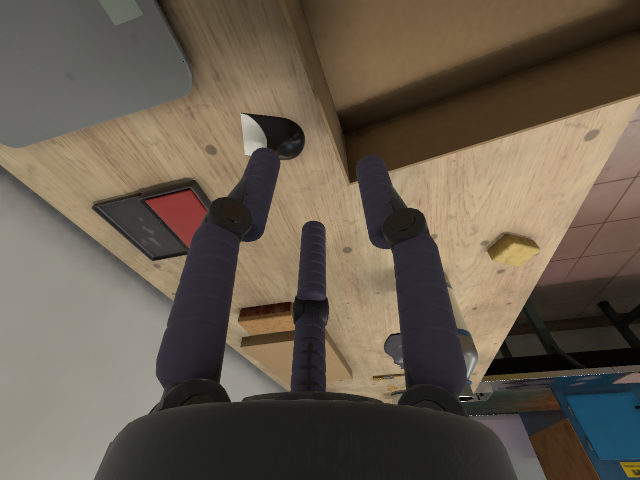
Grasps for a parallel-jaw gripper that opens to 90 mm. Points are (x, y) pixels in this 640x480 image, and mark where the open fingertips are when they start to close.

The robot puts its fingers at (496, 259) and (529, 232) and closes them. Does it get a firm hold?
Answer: Yes

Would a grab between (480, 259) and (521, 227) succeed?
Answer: Yes

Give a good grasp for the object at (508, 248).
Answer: [[485, 257], [519, 230]]

